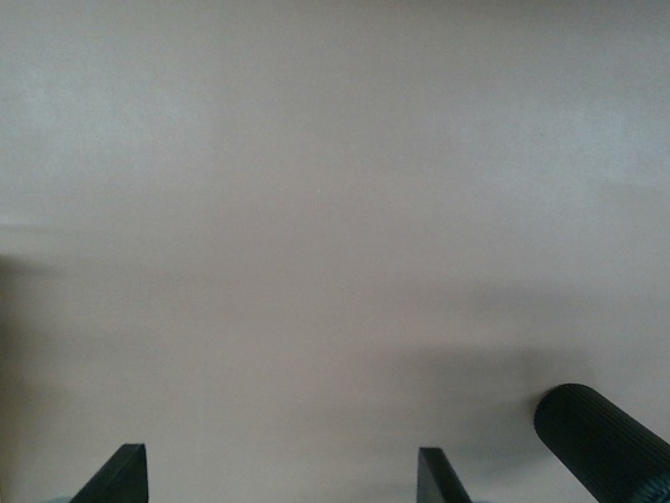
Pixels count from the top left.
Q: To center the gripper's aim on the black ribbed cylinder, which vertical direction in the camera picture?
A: Down
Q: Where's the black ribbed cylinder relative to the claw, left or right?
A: Right
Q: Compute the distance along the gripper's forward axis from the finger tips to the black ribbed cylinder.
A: 260 millimeters
